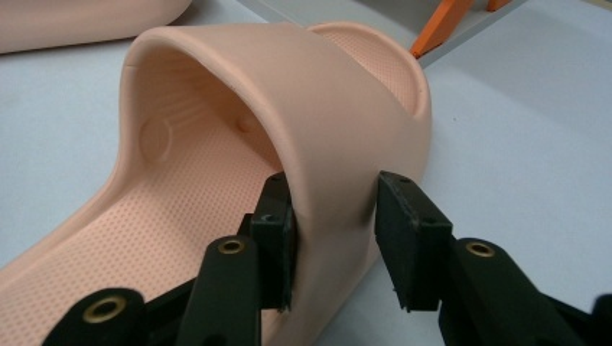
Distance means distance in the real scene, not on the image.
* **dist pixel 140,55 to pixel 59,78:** 15.7 centimeters
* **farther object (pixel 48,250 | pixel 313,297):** pixel 48,250
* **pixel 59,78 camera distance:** 19.8 centimeters
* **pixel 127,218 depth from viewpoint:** 12.5 centimeters
